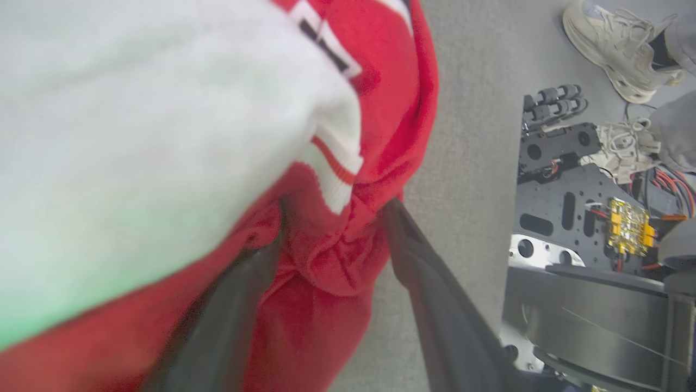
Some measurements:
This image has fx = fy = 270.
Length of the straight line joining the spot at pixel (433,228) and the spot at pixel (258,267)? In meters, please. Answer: About 0.087 m.
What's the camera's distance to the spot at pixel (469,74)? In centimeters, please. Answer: About 14.9 cm.
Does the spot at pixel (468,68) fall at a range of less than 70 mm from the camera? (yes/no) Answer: No.
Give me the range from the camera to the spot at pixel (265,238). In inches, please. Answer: About 3.3 in.
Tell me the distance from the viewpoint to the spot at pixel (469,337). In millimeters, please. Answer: About 56 mm.
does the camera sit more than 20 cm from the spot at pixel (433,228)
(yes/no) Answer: No.
